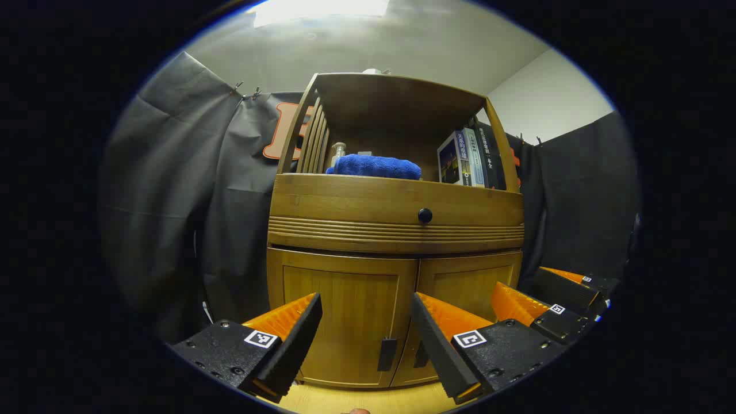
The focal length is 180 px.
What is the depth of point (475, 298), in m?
0.30
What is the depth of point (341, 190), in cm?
30.9
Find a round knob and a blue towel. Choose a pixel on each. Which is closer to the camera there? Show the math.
Round knob: at (425, 213), depth ≈ 29.3 cm
Blue towel: at (353, 164), depth ≈ 36.2 cm
Depths: 29.3 < 36.2
Answer: round knob
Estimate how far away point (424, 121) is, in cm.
62.8
